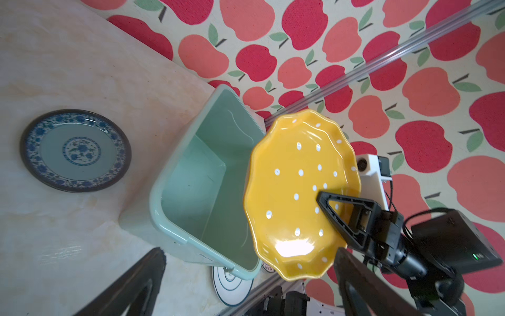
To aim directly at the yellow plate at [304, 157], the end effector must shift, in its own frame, down.
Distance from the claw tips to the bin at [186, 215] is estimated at 411 millimeters.
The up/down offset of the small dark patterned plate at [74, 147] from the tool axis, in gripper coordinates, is 49 millimeters down.
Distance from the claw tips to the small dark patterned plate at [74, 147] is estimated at 406 millimeters.
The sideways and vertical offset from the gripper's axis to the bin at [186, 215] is 157 millimeters left and 251 millimeters down.
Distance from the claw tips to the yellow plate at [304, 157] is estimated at 172 millimeters.
